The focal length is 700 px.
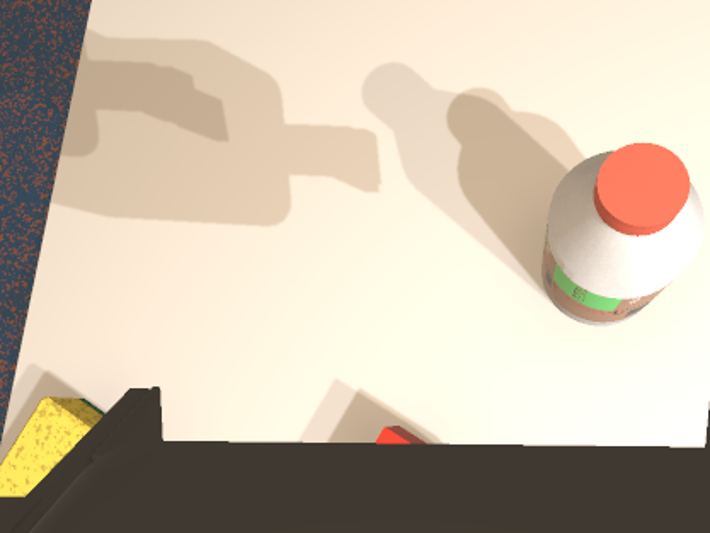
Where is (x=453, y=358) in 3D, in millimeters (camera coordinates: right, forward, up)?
(54, 378, -50)

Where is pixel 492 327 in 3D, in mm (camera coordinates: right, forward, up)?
(75, 376, -33)

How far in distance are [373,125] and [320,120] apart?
3.4cm

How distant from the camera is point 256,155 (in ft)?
1.416

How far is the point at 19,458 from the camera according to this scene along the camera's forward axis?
1.256 feet

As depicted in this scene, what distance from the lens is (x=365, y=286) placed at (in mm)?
398

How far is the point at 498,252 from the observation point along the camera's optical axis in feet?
1.261

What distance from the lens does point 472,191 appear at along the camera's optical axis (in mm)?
395

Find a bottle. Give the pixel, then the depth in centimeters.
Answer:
[620,232], 24.4 centimeters

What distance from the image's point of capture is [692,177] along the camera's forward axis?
0.369 meters

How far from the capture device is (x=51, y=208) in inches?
18.00

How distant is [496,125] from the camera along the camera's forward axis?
15.77 inches
